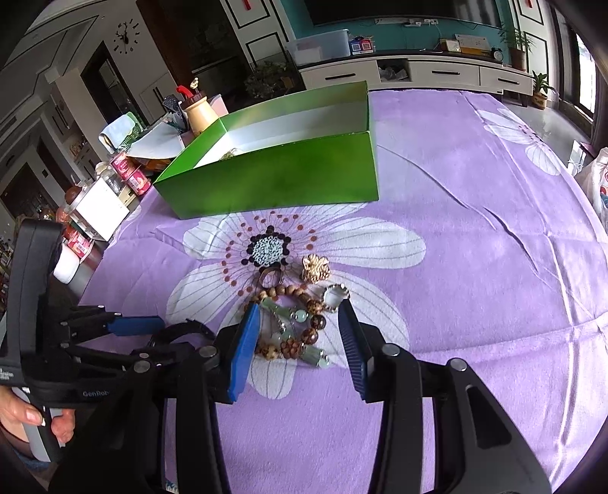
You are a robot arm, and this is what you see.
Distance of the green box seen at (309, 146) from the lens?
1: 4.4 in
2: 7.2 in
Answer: 2: 7.2 in
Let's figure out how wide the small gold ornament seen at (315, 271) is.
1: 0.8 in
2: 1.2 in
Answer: 1: 0.8 in
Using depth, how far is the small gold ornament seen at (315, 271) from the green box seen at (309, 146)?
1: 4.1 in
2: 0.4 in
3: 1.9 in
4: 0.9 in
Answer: 1: 4.1 in
